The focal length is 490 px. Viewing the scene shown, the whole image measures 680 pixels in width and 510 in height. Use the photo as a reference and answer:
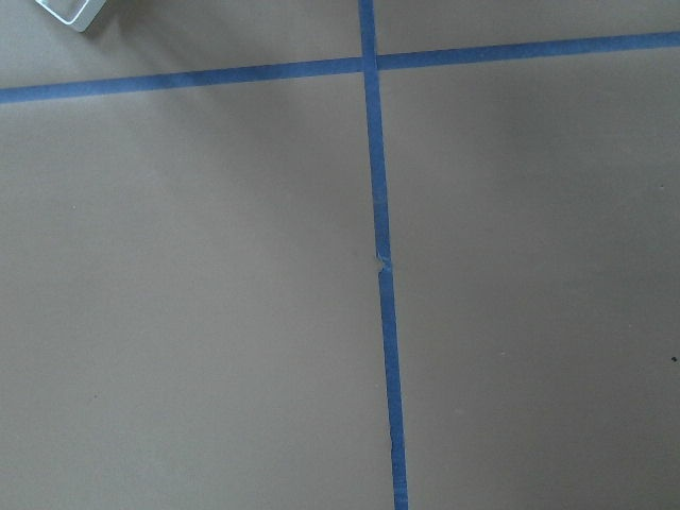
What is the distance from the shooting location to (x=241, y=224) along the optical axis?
339 mm

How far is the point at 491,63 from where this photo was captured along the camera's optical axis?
0.324 metres

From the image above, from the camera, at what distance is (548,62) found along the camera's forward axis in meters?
0.323

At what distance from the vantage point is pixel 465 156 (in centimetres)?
33.0

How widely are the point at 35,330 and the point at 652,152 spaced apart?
17.36 inches

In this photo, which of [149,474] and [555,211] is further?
[149,474]

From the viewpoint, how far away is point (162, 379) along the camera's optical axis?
350mm

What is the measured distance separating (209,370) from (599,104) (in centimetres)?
32.0

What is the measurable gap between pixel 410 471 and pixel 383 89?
26.5cm

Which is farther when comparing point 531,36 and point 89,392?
point 89,392

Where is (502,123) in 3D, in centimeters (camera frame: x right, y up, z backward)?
(10.7, 8.9, -32.8)

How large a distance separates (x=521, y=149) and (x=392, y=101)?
3.59 inches

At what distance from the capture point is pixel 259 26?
326 mm

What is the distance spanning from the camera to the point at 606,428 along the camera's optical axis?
1.131 feet

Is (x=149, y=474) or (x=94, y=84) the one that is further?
(x=149, y=474)

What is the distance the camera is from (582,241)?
33.3 cm

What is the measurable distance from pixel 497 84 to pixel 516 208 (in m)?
0.083

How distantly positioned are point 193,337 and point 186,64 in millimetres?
186

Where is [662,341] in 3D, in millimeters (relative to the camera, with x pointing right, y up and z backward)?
(221, -57, -338)

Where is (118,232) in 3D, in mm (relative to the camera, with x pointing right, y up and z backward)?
(-153, 18, -341)

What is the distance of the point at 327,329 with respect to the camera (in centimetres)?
34.4
